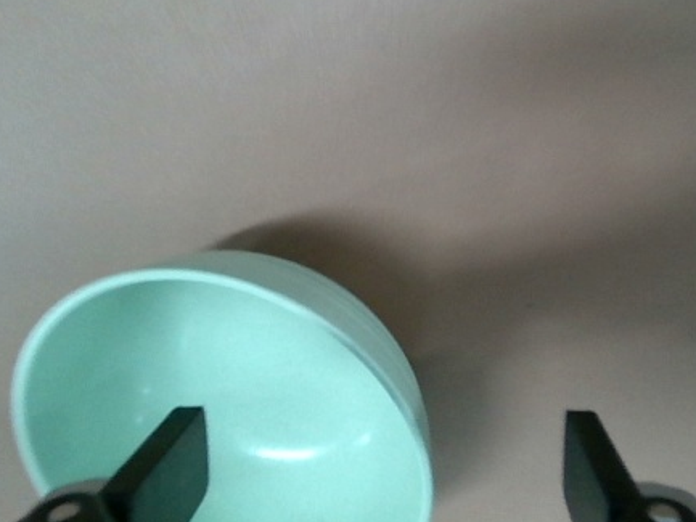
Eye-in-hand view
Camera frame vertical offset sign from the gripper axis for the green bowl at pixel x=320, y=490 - Down
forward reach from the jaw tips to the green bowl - 0.055 metres
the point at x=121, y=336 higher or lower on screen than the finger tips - Higher
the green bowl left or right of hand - Left
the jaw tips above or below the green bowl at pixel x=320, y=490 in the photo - Above
